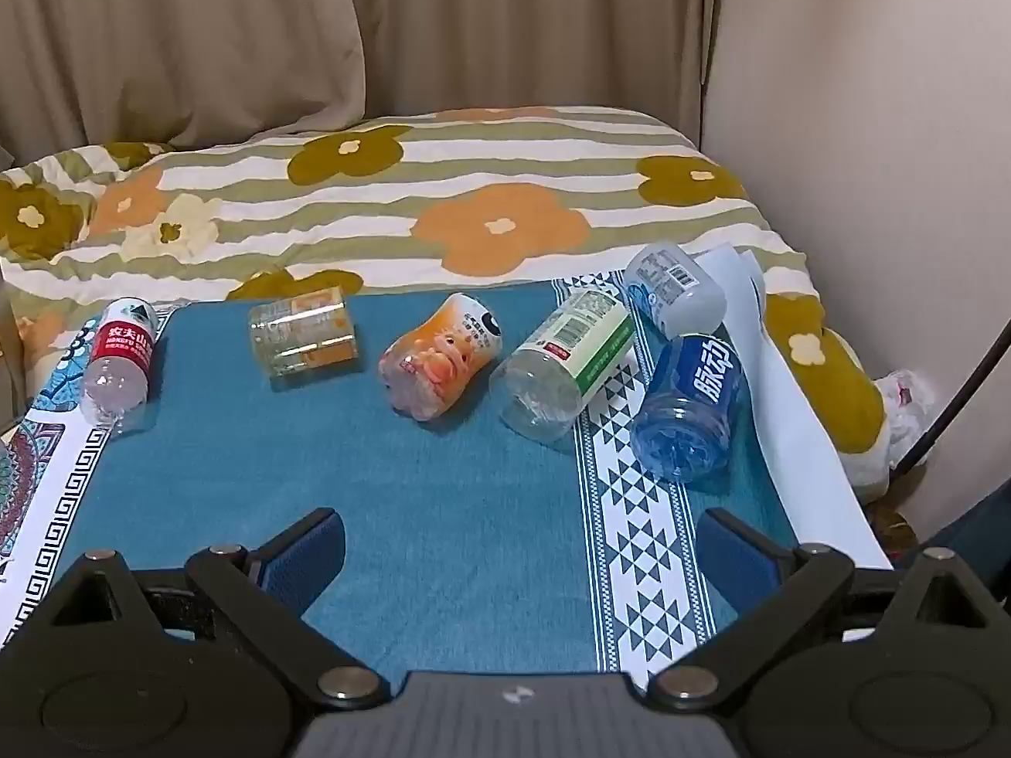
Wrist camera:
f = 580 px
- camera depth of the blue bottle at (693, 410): 34 centimeters
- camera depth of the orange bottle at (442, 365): 38 centimeters
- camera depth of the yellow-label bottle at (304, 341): 42 centimeters
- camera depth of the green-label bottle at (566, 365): 37 centimeters
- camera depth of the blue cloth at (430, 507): 36 centimeters
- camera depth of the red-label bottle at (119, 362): 40 centimeters
